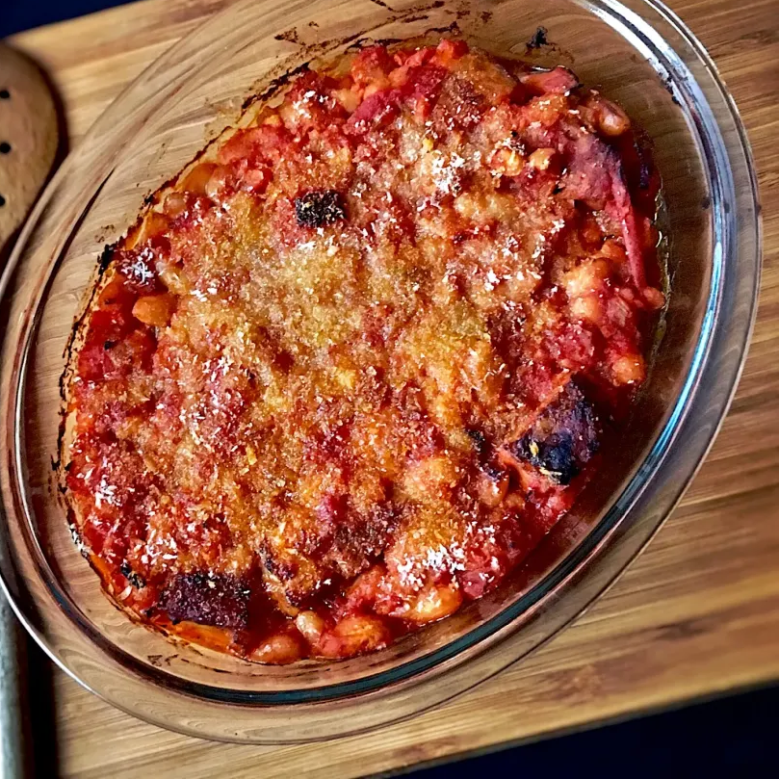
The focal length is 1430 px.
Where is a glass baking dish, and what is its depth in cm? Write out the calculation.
Position in the image: (215, 100)
Opposite edges: (64, 666), (654, 2)
Span in pixels = √((654 - 64)² + (666 - 2)²) = 888 px
Actual span ≈ 27.5 cm
Depth = focal length · actual span / span in pixels = 1430 · 27.5 / 888 = 44.3 cm
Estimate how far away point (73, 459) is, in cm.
44.0
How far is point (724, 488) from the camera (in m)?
0.450
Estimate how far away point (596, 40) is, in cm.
44.8
